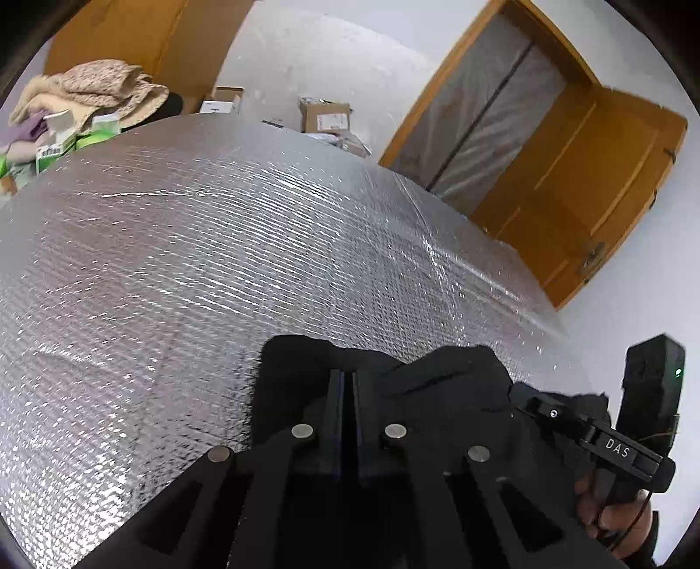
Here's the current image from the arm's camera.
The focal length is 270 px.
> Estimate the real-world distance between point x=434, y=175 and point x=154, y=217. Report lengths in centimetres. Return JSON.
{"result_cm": 175.4}
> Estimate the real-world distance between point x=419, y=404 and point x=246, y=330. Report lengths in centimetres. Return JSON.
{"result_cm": 10.0}
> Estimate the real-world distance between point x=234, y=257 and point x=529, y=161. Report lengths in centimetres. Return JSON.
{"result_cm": 186.1}
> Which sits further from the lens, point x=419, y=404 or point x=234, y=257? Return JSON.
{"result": "point x=234, y=257"}
